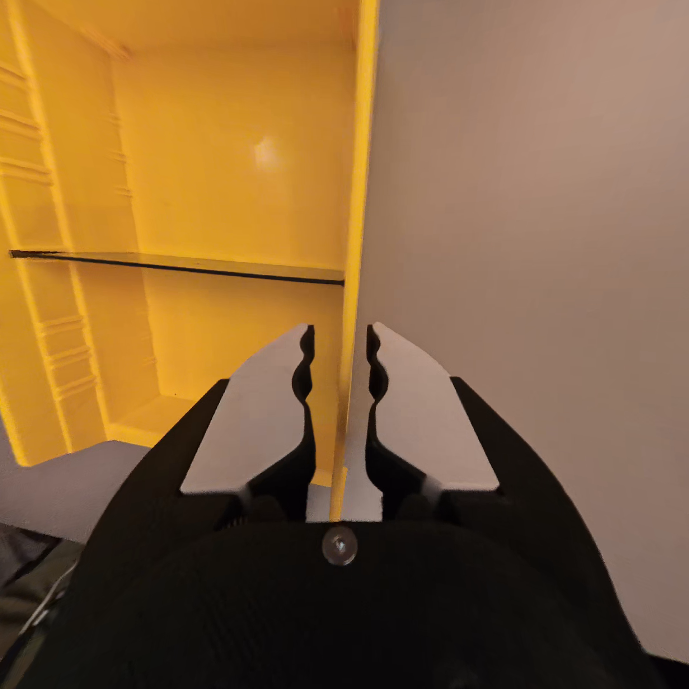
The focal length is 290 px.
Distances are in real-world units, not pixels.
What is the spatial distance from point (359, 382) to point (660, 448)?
8.54 inches

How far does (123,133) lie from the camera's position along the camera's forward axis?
0.694ft

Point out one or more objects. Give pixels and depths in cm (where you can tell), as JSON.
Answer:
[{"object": "yellow plastic bin", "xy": [356, 223], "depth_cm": 10.5}, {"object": "dark thin divider", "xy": [186, 262]}]

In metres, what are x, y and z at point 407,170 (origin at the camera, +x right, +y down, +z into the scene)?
(0.040, -0.111, 0.185)

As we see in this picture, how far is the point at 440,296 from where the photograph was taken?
0.204 metres

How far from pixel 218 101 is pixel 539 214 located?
220 millimetres

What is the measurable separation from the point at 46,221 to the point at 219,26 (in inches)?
6.16

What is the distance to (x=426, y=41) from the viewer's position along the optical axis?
0.538 ft

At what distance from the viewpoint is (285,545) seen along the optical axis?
5.0cm

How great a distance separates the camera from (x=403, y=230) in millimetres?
196

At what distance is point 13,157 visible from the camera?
16.1 centimetres

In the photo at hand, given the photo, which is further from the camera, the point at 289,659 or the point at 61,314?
the point at 61,314

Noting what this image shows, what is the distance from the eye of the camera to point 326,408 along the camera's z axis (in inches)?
9.67

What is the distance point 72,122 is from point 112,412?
0.203 meters

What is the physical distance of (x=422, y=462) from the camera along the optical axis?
2.70 inches

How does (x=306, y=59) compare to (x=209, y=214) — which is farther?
(x=209, y=214)

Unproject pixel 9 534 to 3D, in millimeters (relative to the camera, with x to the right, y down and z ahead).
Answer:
(-1970, 1116, 1701)

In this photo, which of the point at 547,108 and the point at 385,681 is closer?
the point at 385,681
